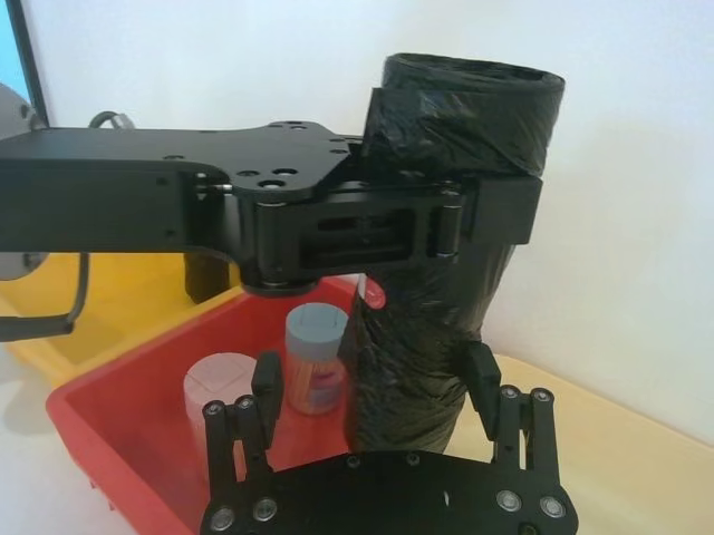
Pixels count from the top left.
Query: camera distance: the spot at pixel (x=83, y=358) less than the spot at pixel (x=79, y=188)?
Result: no
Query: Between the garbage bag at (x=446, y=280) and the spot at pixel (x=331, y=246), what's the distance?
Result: That's roughly 3.6cm.
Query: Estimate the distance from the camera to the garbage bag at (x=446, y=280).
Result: Approximately 12.7cm.
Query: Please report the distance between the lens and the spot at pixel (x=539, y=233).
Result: Approximately 30.6cm.
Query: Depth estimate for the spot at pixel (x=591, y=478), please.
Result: The camera is 31.5cm from the spot at pixel (x=591, y=478).
